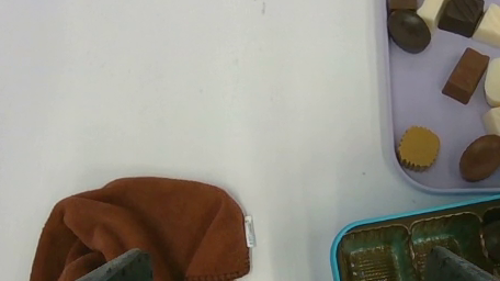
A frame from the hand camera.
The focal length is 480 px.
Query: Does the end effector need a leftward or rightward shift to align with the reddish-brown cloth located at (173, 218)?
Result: For the reddish-brown cloth located at (173, 218), it's left.
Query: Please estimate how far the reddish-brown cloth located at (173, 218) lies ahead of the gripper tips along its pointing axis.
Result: That'd be 13.1 centimeters.
